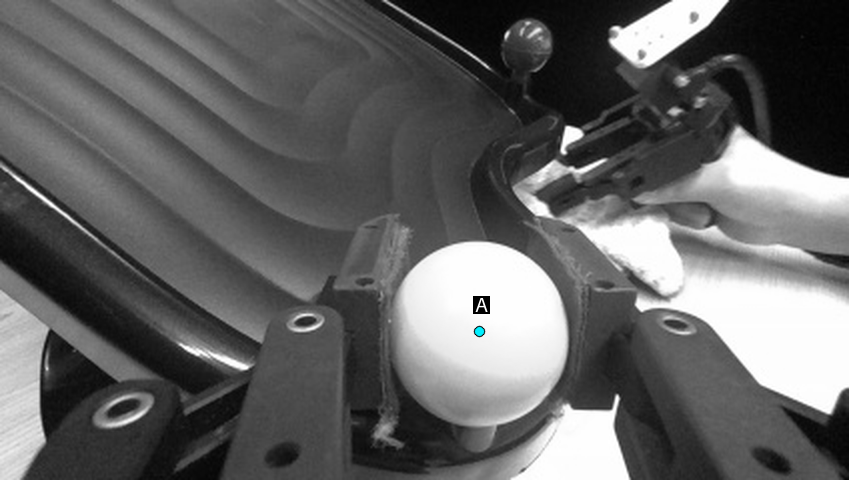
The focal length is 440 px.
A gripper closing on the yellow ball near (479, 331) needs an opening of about 1.3 in.
